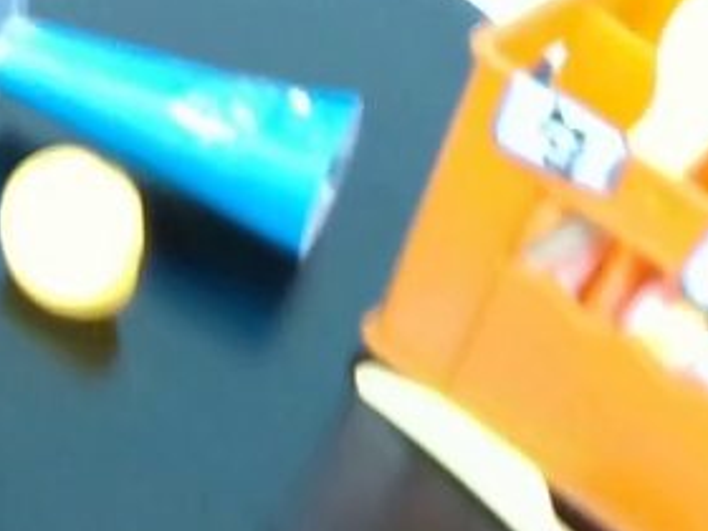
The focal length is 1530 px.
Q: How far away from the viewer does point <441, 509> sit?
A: around 19.2 in
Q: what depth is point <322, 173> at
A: around 20.2 in
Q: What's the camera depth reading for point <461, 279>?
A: around 19.3 in
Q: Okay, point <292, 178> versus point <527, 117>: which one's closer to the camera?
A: point <527, 117>
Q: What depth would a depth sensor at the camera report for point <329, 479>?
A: around 19.1 in
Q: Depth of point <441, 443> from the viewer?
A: around 19.9 in
